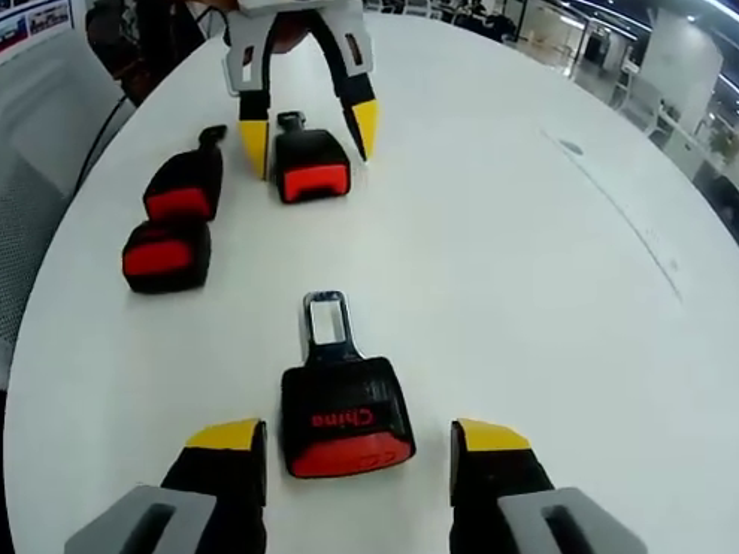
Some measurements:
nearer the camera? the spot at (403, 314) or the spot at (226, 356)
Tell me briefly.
Going with the spot at (226, 356).
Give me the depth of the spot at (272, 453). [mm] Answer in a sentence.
The camera is 119 mm from the spot at (272, 453).
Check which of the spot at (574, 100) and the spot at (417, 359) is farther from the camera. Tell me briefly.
Probably the spot at (574, 100).
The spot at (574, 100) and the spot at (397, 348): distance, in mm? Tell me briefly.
approx 736 mm
